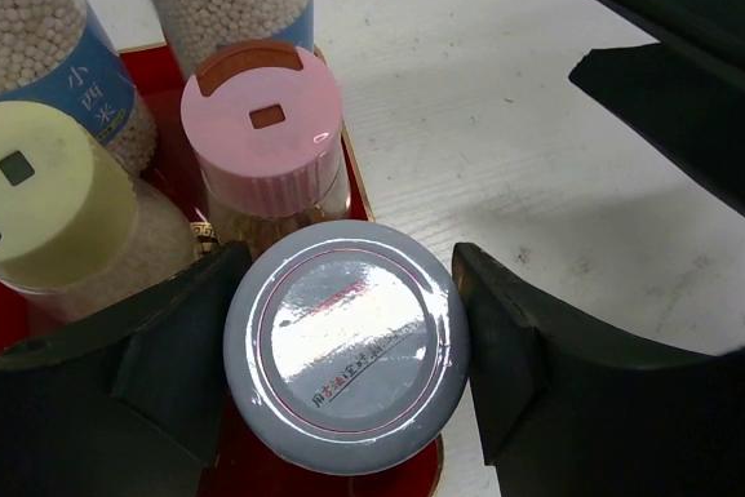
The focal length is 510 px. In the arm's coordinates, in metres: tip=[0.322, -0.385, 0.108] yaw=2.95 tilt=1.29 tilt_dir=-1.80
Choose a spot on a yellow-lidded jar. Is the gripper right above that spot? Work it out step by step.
Yellow-lidded jar: at (35, 191)
Spot straight below the gripper: (350, 254)
Gap right in the image: about -0.084 m
Gap up in the image: about 0.009 m
Image right, in the arm's axes = (cos(yaw), sin(yaw)) = (cos(2.95), sin(2.95)) = (-0.982, 0.190)
Image up, in the arm's axes = (-sin(yaw), cos(yaw)) = (-0.190, -0.982)
Move = gap right * image right + gap up * image up = -0.084 * (-0.982, 0.190) + 0.009 * (-0.190, -0.982) = (0.081, -0.025) m
Target = tip + move = (0.322, -0.385) + (0.081, -0.025) = (0.403, -0.410) m
Length of the move = sqrt(0.081^2 + (-0.025)^2) = 0.085 m
Lined up (within 0.02 m)? 0.085 >= 0.02, so no
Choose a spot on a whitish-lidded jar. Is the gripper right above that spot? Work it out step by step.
Whitish-lidded jar: at (345, 347)
Spot straight below the gripper: (350, 254)
Gap right in the image: about -0.003 m
Gap up in the image: about -0.029 m
Image right, in the arm's axes = (cos(yaw), sin(yaw)) = (cos(2.95), sin(2.95)) = (-0.982, 0.190)
Image up, in the arm's axes = (-sin(yaw), cos(yaw)) = (-0.190, -0.982)
Move = gap right * image right + gap up * image up = -0.003 * (-0.982, 0.190) + (-0.029) * (-0.190, -0.982) = (0.008, 0.028) m
Target = tip + move = (0.322, -0.385) + (0.008, 0.028) = (0.330, -0.357) m
Length of the move = sqrt(0.008^2 + 0.028^2) = 0.029 m
Lined up (within 0.02 m)? 0.029 >= 0.02, so no
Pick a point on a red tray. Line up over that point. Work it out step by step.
Red tray: at (9, 322)
Spot straight below the gripper: (350, 254)
Gap right in the image: about -0.135 m
Gap up in the image: about -0.010 m
Image right, in the arm's axes = (cos(yaw), sin(yaw)) = (cos(2.95), sin(2.95)) = (-0.982, 0.190)
Image up, in the arm's axes = (-sin(yaw), cos(yaw)) = (-0.190, -0.982)
Move = gap right * image right + gap up * image up = -0.135 * (-0.982, 0.190) + (-0.010) * (-0.190, -0.982) = (0.134, -0.016) m
Target = tip + move = (0.322, -0.385) + (0.134, -0.016) = (0.456, -0.401) m
Length of the move = sqrt(0.134^2 + (-0.016)^2) = 0.135 m
Already lined up (within 0.02 m)? 0.135 >= 0.02, so no
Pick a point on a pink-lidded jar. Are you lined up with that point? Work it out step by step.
Pink-lidded jar: at (262, 127)
Spot straight below the gripper: (350, 254)
Gap right in the image: about -0.027 m
Gap up in the image: about 0.031 m
Image right, in the arm's axes = (cos(yaw), sin(yaw)) = (cos(2.95), sin(2.95)) = (-0.982, 0.190)
Image up, in the arm's axes = (-sin(yaw), cos(yaw)) = (-0.190, -0.982)
Move = gap right * image right + gap up * image up = -0.027 * (-0.982, 0.190) + 0.031 * (-0.190, -0.982) = (0.021, -0.036) m
Target = tip + move = (0.322, -0.385) + (0.021, -0.036) = (0.343, -0.421) m
Length of the move = sqrt(0.021^2 + (-0.036)^2) = 0.042 m
Lined up (within 0.02 m)? 0.042 >= 0.02, so no
